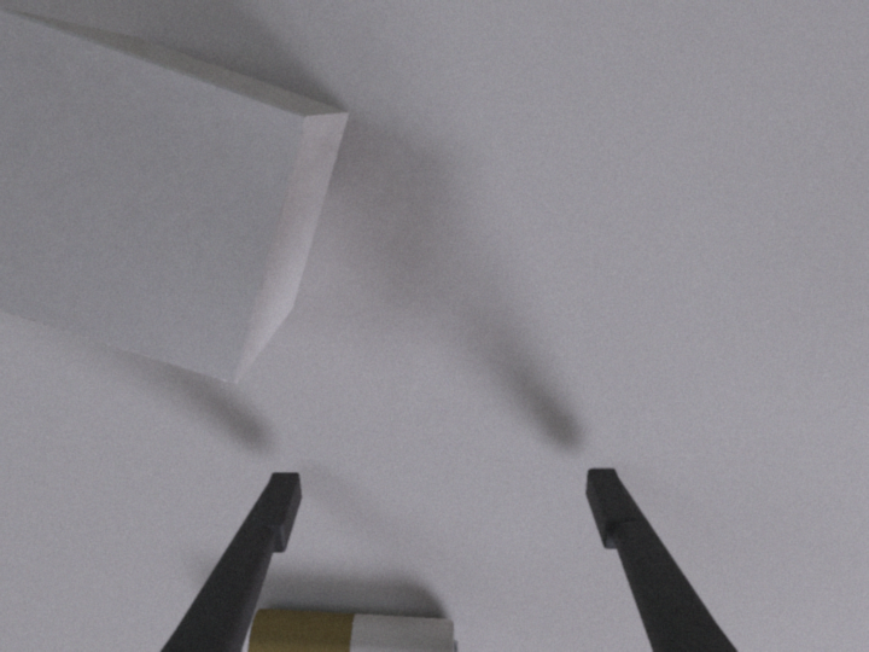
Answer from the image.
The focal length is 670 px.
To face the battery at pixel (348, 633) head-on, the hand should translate 0.9 in to the left and 1.6 in down.
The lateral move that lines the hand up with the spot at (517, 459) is 0.7 in to the right.
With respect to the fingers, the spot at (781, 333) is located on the right.
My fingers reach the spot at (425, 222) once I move 0.2 in to the left, 2.3 in up and 0.4 in forward.
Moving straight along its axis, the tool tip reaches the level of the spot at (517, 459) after 0.3 in.
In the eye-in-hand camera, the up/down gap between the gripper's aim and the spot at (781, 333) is 1.3 in up.
